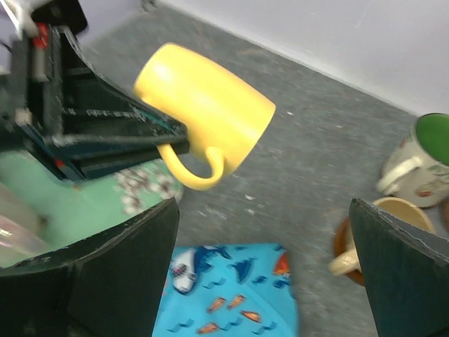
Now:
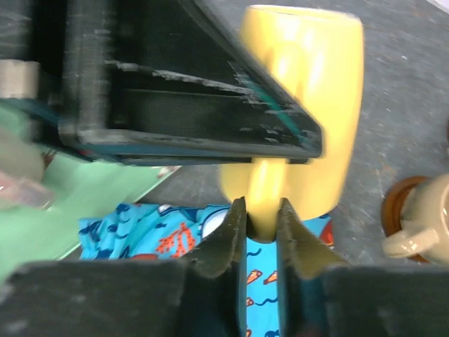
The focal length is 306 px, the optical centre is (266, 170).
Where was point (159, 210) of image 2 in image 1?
hidden
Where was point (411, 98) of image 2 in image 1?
[348, 155]
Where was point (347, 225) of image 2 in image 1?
[304, 260]
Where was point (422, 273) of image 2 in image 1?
on the gripper
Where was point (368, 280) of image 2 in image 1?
on the gripper
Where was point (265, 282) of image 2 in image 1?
[229, 307]
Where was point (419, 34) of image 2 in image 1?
[349, 109]
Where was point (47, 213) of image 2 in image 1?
hidden
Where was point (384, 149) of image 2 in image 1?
[330, 195]
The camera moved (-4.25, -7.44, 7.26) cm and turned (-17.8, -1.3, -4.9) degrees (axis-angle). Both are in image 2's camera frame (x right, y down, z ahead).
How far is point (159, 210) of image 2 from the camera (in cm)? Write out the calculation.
Same point in image 1: hidden, so can't triangulate
Depth by eye ≈ 34.4 cm
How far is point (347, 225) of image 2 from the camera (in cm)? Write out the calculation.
Same point in image 1: (304, 260)
Lens distortion: small
Corrected for the turn = (304, 260) rotated by (17.8, 1.3, 4.9) degrees = (306, 166)
Parallax in y = 166 - 225 = -59 px
Pixels from centre = 166 - 170 = -4 px
Depth = (focal length · move down - pixels from centre · move ahead) / parallax = (306 · (-7.44) - (-4) · 7.26) / (-59) = (-2276.64 - (-29.04)) / (-59) = -2247.6 / (-59) = 38.1 cm
